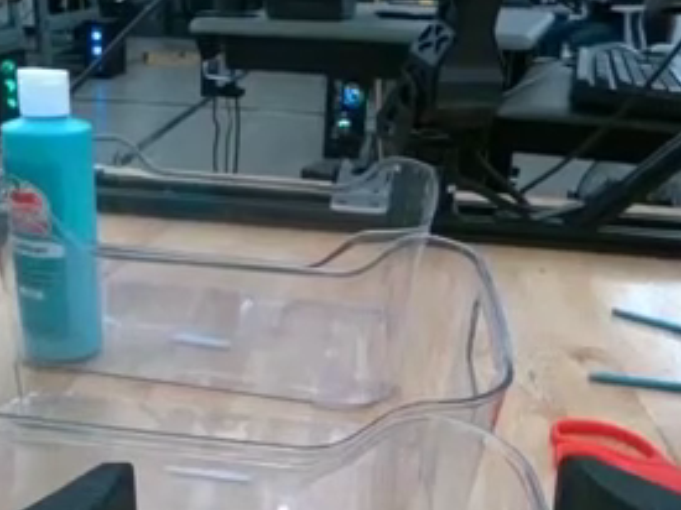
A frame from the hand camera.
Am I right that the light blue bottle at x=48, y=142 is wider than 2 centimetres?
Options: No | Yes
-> Yes
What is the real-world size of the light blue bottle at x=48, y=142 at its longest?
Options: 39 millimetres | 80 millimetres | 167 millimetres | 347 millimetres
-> 167 millimetres
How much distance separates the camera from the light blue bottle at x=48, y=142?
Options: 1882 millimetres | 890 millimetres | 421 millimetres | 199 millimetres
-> 421 millimetres
